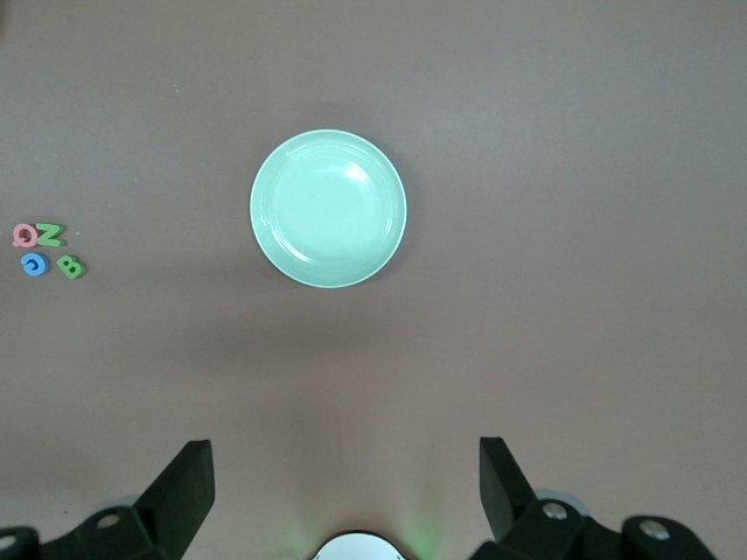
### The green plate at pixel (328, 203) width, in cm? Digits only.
19.8

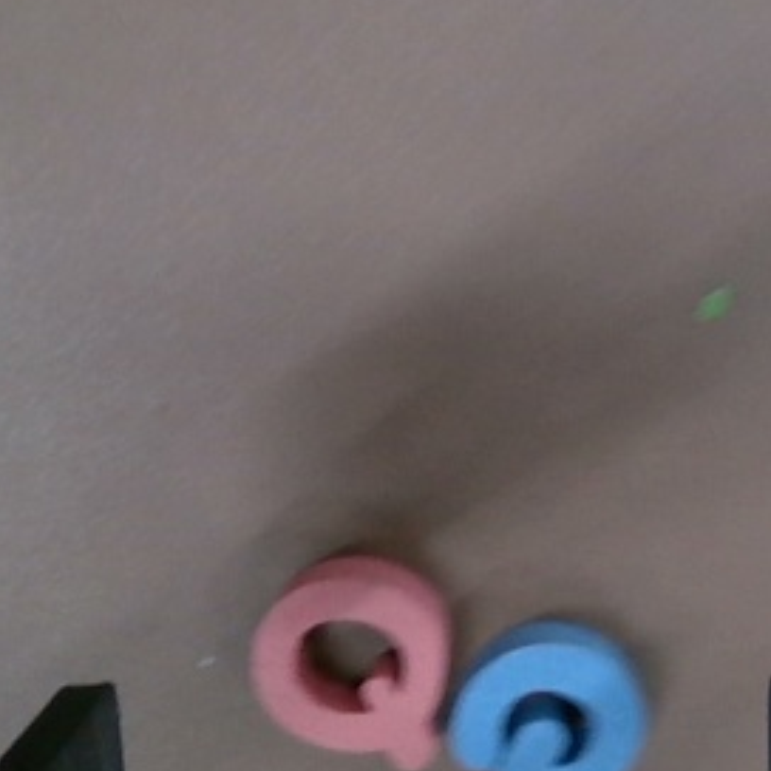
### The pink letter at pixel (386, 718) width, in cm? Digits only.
3.3

